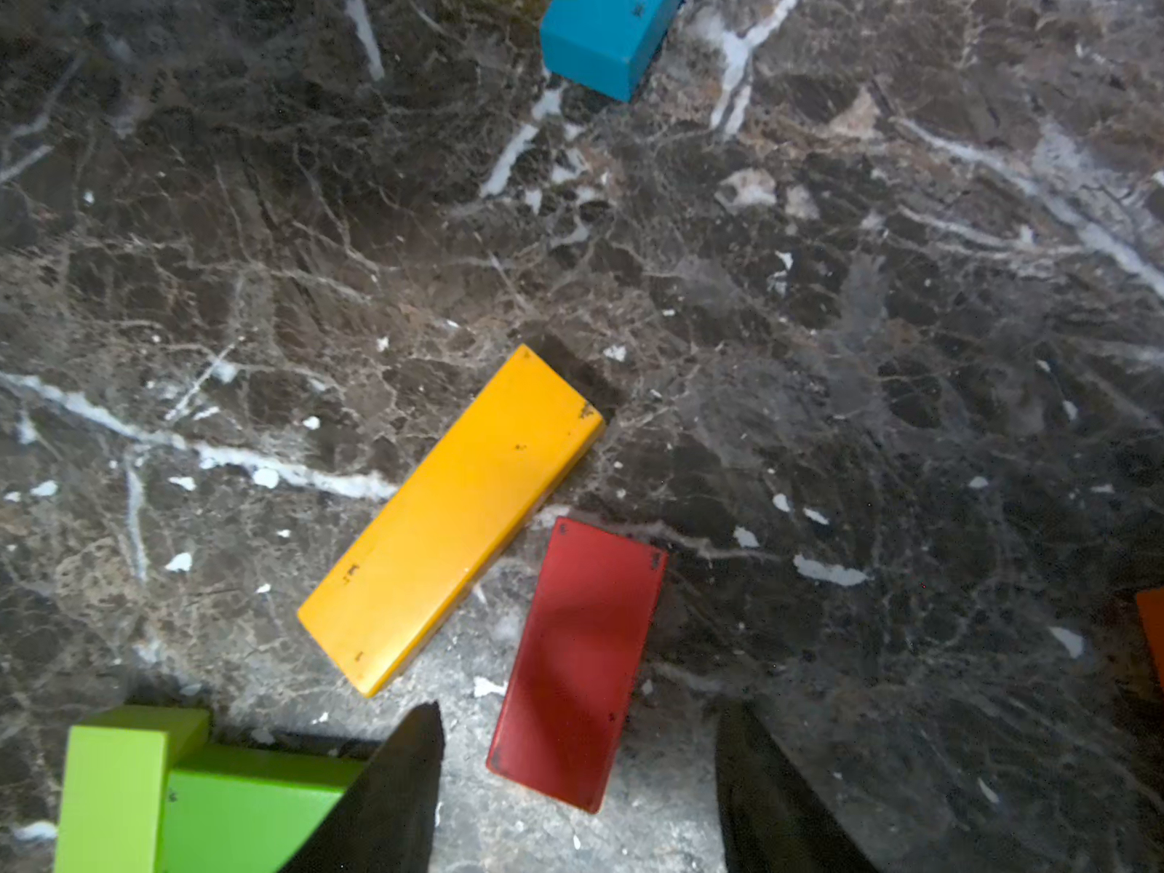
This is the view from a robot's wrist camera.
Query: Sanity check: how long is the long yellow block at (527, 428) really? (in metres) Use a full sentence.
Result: In the real world, the longest dimension of the long yellow block at (527, 428) is about 0.089 m.
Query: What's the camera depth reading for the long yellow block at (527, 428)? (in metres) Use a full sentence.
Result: The camera is separated from the long yellow block at (527, 428) by 0.126 m.
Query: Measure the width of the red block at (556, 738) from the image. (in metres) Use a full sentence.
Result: The red block at (556, 738) measures 0.029 m across.
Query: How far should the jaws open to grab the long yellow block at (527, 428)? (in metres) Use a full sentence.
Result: The estimated width of the long yellow block at (527, 428) is 0.029 m.
